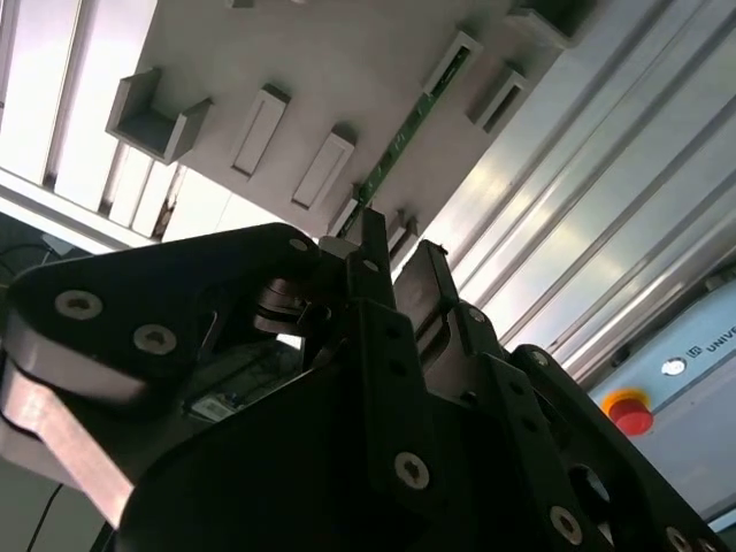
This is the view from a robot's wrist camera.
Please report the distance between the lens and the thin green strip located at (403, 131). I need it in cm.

Roughly 28.1 cm.

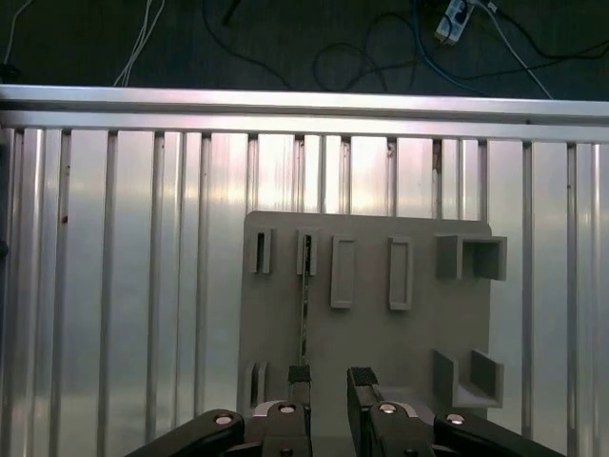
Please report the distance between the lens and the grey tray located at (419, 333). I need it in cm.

Roughly 31.0 cm.

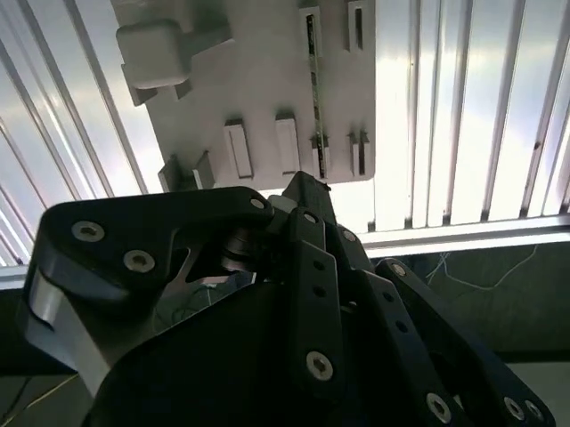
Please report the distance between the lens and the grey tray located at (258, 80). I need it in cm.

Roughly 30.5 cm.

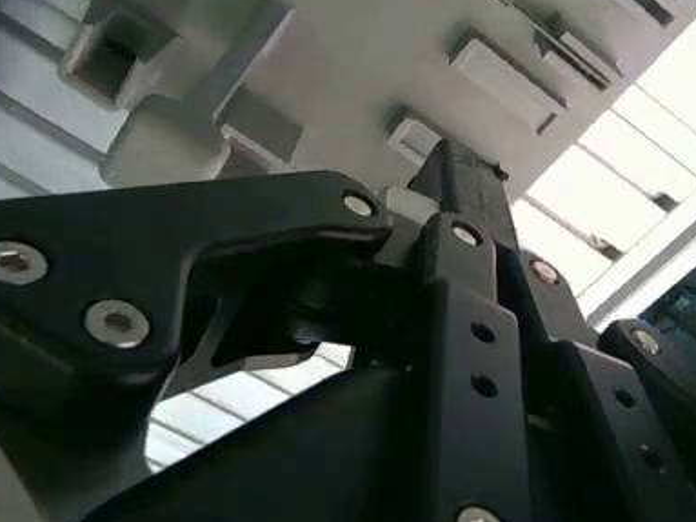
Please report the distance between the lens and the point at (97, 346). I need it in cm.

Roughly 7.3 cm.

